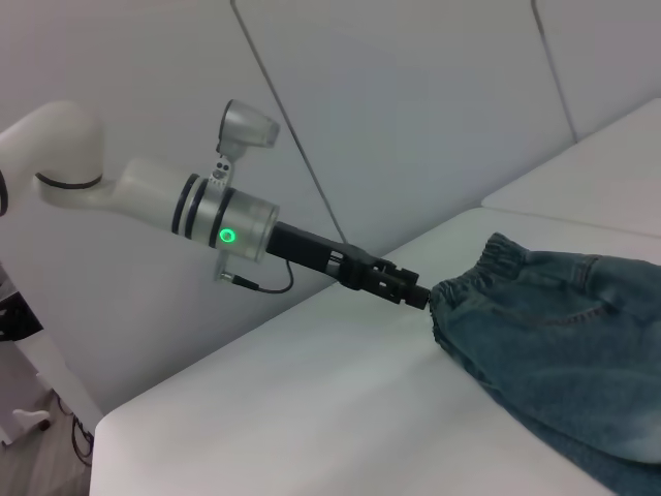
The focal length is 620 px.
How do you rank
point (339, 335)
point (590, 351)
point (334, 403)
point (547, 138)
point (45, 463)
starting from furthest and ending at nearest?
1. point (45, 463)
2. point (547, 138)
3. point (339, 335)
4. point (334, 403)
5. point (590, 351)

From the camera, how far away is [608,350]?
0.493 m

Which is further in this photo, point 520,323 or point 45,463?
point 45,463

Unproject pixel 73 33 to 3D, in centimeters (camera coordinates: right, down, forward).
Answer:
(-30.8, -25.4, 74.1)

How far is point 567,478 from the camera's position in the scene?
40.1cm

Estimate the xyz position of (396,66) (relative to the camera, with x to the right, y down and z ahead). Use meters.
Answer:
(0.083, -0.257, 0.880)

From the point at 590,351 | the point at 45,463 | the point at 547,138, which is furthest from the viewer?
the point at 45,463

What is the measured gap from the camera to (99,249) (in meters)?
0.797

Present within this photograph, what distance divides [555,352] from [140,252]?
0.534m

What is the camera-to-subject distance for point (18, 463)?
285.5cm

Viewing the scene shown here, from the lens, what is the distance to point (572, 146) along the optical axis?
1005 mm

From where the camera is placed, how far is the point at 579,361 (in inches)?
19.51

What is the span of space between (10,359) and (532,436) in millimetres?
3348

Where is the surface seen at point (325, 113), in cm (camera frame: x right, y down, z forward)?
(-1.5, -18.8, 86.2)

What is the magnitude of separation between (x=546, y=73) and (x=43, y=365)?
4.649 feet

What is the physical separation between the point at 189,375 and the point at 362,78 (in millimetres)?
467

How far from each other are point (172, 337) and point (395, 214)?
14.30 inches

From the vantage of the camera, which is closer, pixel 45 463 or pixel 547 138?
pixel 547 138

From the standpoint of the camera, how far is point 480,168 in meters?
0.961

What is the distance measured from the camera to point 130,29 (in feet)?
2.491

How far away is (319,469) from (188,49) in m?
0.534

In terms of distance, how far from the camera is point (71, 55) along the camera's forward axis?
0.745m

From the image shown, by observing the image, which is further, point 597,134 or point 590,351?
point 597,134
